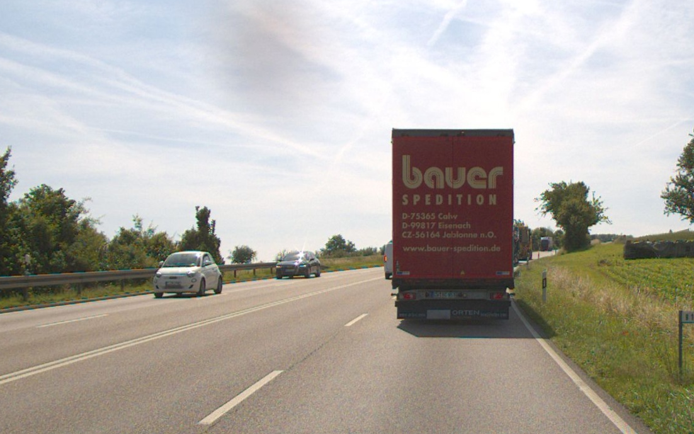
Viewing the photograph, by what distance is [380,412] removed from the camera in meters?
9.76

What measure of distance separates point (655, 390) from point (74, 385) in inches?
259

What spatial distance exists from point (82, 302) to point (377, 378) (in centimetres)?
2249

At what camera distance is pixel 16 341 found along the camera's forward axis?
61.6 ft

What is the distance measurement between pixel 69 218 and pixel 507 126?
2498 cm

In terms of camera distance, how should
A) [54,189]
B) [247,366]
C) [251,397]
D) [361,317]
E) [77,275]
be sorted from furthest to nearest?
[54,189]
[77,275]
[361,317]
[247,366]
[251,397]

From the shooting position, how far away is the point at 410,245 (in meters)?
20.8

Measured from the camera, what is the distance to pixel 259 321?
22747 mm

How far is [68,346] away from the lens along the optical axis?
57.8 feet

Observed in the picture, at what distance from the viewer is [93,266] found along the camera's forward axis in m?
40.3

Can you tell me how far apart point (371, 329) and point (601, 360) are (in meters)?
6.69

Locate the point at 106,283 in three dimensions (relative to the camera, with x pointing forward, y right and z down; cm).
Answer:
(4251, -971, 261)

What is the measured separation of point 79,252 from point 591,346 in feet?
91.9

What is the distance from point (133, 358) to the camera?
1501cm

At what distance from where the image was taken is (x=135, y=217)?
165 feet

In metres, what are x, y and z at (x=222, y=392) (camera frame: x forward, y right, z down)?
(11.16, -1.34, 1.81)

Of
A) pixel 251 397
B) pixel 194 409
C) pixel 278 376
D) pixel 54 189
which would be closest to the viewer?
pixel 194 409

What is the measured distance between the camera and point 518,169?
20681mm

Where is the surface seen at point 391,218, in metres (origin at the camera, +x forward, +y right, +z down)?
(20.66, 0.90, 0.02)

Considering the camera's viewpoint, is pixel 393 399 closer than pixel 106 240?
Yes

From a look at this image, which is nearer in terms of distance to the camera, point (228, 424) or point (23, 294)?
point (228, 424)

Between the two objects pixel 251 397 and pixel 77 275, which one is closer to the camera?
pixel 251 397

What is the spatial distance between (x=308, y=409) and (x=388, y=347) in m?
6.41
